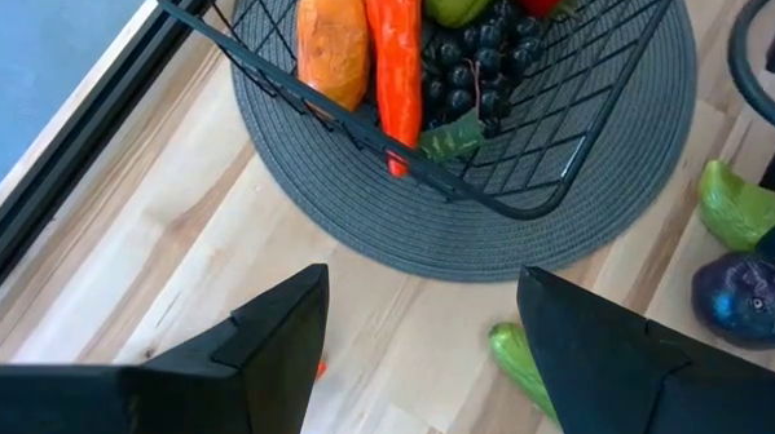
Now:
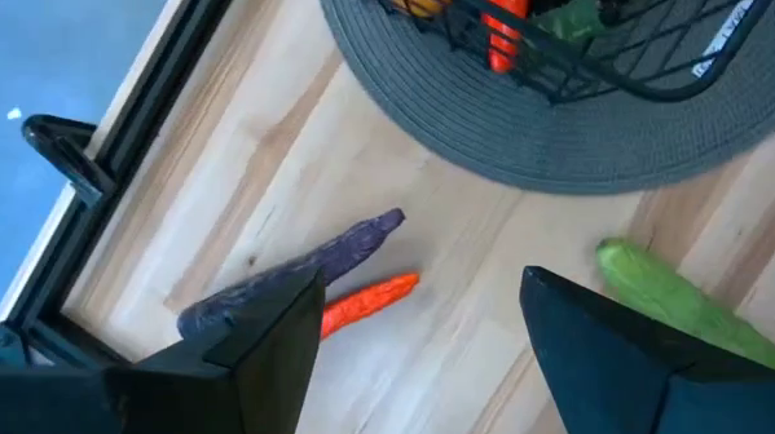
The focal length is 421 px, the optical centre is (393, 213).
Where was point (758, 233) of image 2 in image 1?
hidden
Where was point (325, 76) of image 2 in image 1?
[238, 166]
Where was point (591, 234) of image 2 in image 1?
[485, 320]
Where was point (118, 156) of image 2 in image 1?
[1, 242]
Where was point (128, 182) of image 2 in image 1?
[9, 270]
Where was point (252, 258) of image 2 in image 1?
[151, 350]
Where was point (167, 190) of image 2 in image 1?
[58, 275]
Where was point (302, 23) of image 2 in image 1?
[218, 116]
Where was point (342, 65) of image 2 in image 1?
[254, 156]
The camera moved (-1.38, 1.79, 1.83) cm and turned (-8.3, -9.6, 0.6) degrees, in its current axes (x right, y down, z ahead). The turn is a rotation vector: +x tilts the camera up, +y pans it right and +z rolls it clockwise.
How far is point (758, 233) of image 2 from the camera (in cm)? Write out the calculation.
Match in image 1: hidden, so can't triangulate
Depth by eye ≈ 26.6 cm
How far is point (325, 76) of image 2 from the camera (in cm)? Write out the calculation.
Match in image 1: (238, 166)
Lens distortion: small
With the camera's turn undone = (238, 166) rotated by (8.3, 9.6, -0.6) degrees = (311, 108)
Parallax in y = 108 − 76 = 32 px
Pixels from centre = 108 − 213 = -105 px
Depth = (focal length × move down − pixels from centre × move ahead) ÷ parallax = (421 × 1.79 − (-105) × 1.83) ÷ 32 = (753.59 − (-192.15)) ÷ 32 = 945.74 ÷ 32 = 29.6 cm
